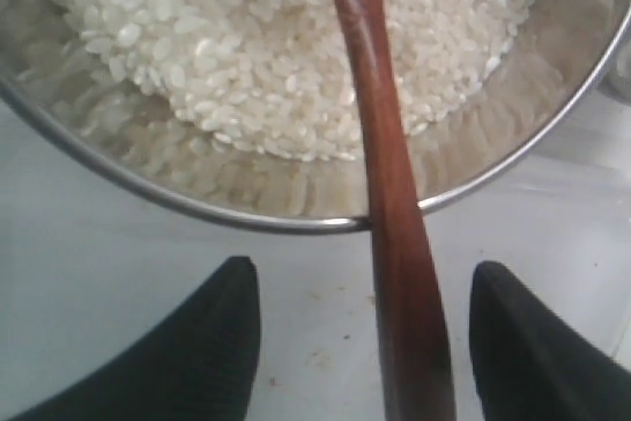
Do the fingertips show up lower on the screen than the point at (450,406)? No.
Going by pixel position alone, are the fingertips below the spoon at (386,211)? Yes.
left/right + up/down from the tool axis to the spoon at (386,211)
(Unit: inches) It needs 0.1 inches right and 1.1 inches up.
